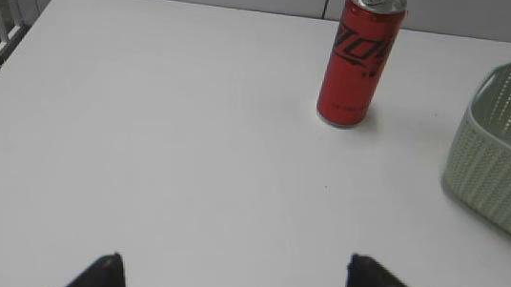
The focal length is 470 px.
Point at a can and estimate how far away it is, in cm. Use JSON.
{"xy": [362, 55], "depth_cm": 46.1}
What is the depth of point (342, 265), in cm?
40.4
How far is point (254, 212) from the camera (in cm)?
43.7
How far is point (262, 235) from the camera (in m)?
0.421
